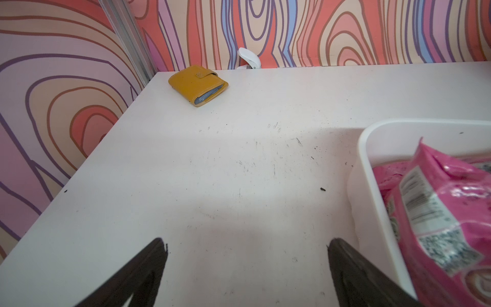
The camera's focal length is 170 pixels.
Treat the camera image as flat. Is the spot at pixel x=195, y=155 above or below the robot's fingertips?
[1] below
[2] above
[2] above
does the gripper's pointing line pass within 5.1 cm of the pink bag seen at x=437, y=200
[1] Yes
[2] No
[2] No
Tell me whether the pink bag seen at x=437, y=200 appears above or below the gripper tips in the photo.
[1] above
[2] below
[1] above
